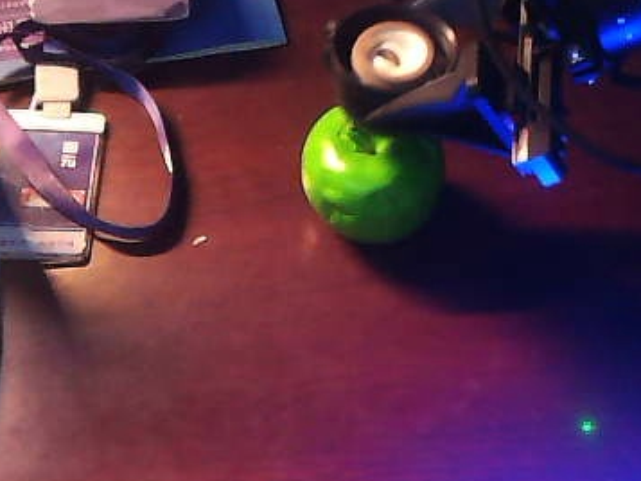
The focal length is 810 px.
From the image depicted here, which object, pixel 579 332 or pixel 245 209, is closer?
pixel 579 332

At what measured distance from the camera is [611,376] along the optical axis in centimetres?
44.3

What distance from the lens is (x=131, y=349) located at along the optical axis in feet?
1.481

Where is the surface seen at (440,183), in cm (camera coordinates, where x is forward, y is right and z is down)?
(45.3, 6.7, -3.2)

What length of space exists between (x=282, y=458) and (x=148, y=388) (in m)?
0.081

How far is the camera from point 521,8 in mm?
337

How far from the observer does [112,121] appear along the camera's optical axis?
0.531 m

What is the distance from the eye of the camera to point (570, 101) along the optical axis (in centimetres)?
54.7

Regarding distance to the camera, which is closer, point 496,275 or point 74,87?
point 496,275

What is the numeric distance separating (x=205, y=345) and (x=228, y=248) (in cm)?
6.2

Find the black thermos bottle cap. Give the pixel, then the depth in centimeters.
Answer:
(390,56), 39.9 centimeters

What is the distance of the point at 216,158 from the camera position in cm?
51.8

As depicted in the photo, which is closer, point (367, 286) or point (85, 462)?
point (85, 462)

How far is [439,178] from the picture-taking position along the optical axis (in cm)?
45.0

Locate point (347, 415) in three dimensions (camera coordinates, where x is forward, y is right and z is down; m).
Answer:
(0.433, 0.014, 0.093)

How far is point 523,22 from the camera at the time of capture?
0.338 meters

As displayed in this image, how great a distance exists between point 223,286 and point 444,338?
0.424 feet

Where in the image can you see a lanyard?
[42, 178]

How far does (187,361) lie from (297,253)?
0.088 metres
